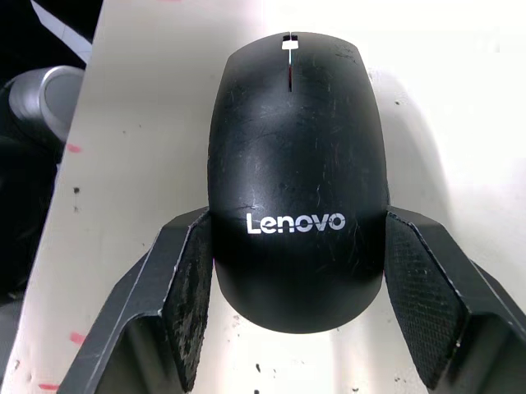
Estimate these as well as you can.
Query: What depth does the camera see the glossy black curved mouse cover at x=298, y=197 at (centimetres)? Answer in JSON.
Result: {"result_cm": 8.3}
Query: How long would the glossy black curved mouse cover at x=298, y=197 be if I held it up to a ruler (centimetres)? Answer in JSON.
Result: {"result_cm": 9.2}
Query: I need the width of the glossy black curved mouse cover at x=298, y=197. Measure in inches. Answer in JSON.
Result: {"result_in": 2.0}
